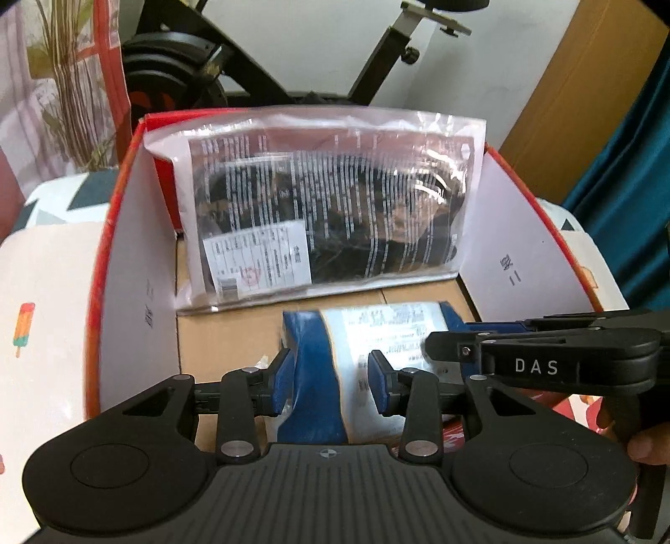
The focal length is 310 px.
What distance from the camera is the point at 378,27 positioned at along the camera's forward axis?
30.32 inches

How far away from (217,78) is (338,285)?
2.139 feet

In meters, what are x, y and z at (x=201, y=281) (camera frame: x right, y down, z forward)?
(-0.089, -0.002, 0.203)

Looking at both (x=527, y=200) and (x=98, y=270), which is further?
(x=527, y=200)

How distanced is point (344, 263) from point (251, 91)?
0.66 meters

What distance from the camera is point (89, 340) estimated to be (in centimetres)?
8.3

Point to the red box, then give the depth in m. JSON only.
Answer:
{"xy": [498, 260], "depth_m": 0.255}

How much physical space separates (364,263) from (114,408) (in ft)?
0.67

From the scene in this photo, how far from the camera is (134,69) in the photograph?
47.5 cm

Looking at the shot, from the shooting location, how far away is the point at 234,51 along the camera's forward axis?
554 mm

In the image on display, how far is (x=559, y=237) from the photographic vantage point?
198mm

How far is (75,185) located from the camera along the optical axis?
267mm

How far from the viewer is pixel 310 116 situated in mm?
183

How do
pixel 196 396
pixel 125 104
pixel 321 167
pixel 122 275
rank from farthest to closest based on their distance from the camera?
1. pixel 125 104
2. pixel 321 167
3. pixel 122 275
4. pixel 196 396

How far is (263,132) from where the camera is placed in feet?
0.58

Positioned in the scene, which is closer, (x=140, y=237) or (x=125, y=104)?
(x=140, y=237)

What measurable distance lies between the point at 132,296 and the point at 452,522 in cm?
15.4

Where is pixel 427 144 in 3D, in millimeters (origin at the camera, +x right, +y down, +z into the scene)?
(73, -106, 214)
